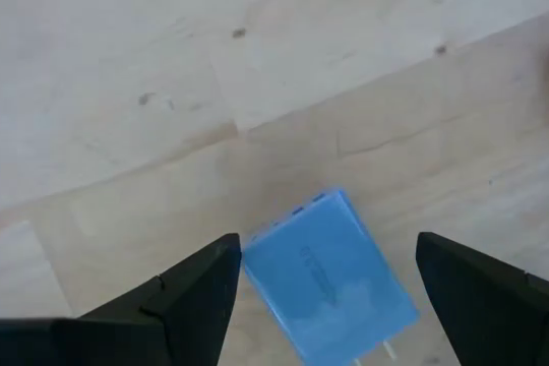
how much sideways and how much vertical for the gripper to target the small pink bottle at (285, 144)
This image doesn't seem to have a small pink bottle in it.
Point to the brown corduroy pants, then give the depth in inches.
The camera can't see the brown corduroy pants from here.
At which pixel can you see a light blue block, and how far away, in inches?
(330, 280), 4.2 inches
